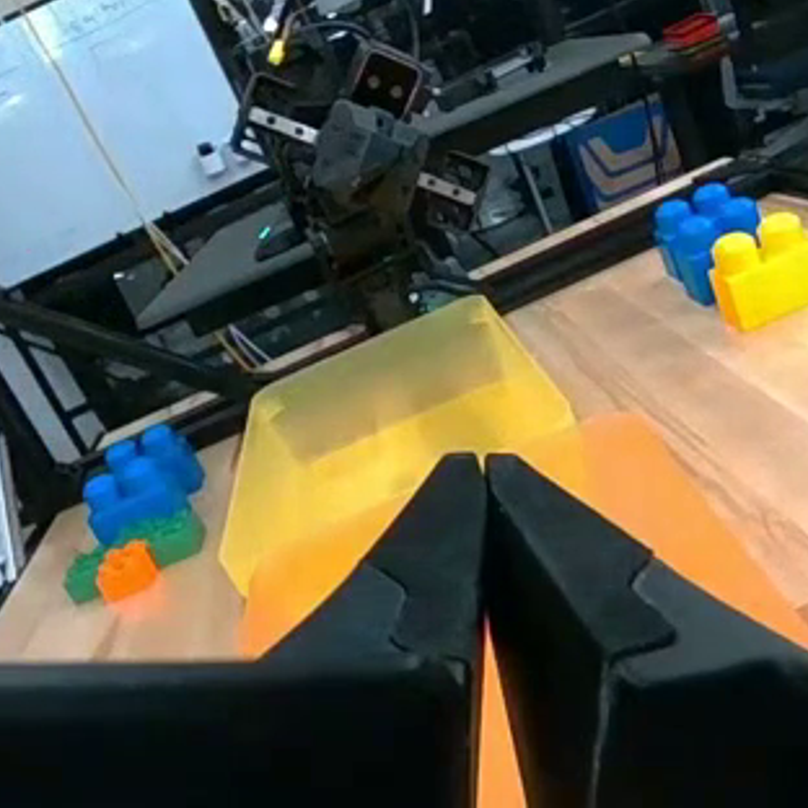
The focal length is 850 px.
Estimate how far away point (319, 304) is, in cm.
115.6
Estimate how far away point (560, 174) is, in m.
3.259
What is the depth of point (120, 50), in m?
3.146
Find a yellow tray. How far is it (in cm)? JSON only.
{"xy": [431, 392], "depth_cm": 64.4}
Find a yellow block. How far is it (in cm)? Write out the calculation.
Position in the image: (770, 280)
Endpoints: (753, 239), (787, 315)
Apparent size = sqrt((787 - 753)**2 + (315 - 239)**2) = 83 px
Physical size ~ 5.4 cm
Depth = focal length * physical size / apparent size = 850 * 5.4 / 83 = 55.3 cm
